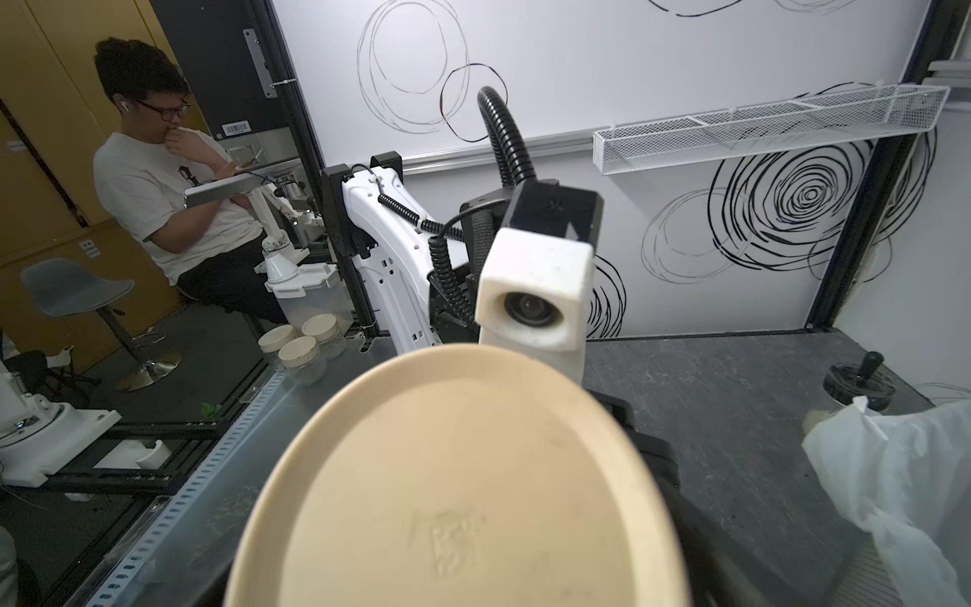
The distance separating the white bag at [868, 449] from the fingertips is 28.2cm.
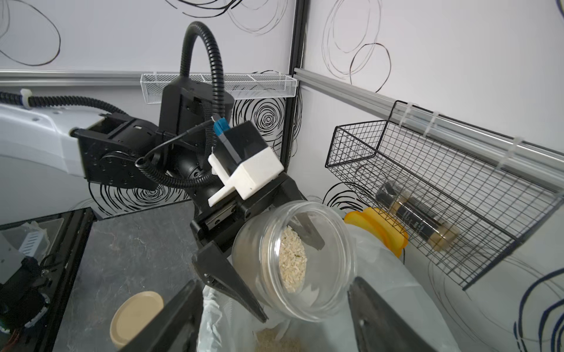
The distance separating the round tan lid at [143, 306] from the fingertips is 39.2cm.
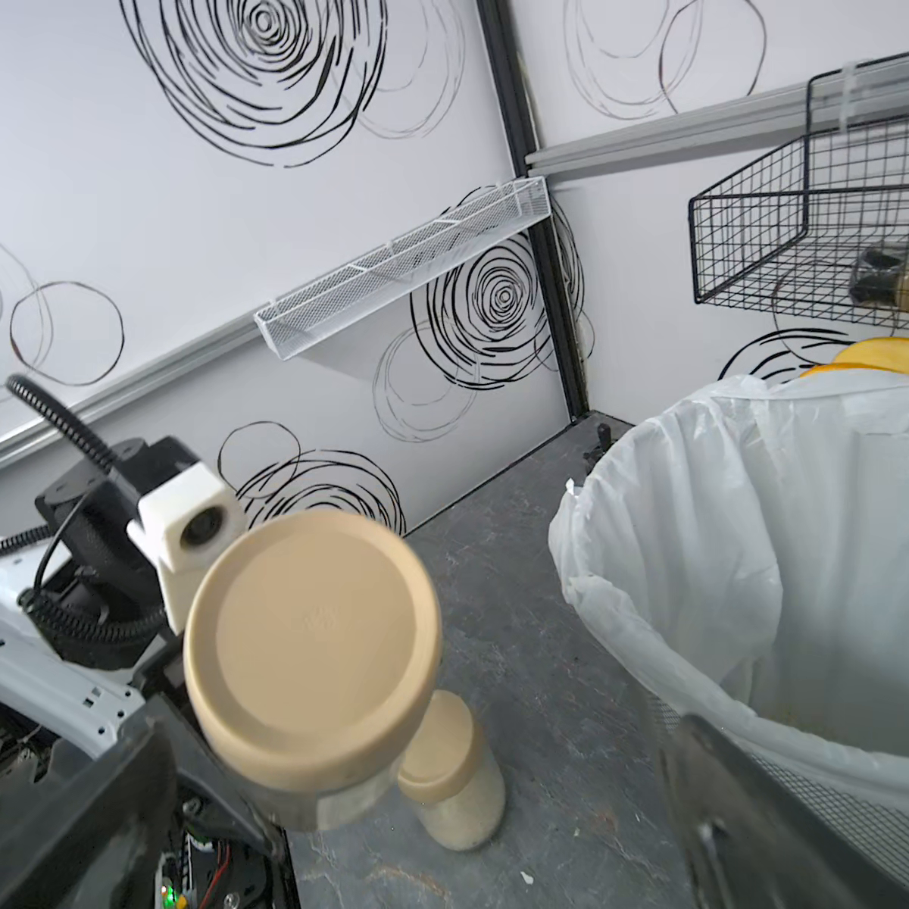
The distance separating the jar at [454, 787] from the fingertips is 37.0cm.
